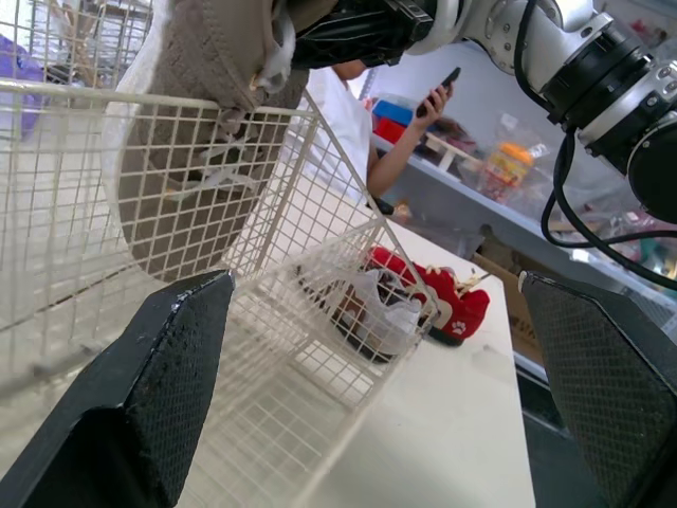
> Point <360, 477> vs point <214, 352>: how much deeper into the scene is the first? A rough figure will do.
7 inches.
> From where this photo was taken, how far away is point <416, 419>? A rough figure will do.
14 inches.
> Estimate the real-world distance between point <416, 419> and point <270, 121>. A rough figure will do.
10 inches.
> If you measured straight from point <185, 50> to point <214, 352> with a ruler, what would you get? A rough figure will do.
6 inches.
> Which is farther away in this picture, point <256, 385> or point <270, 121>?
Point <256, 385>.
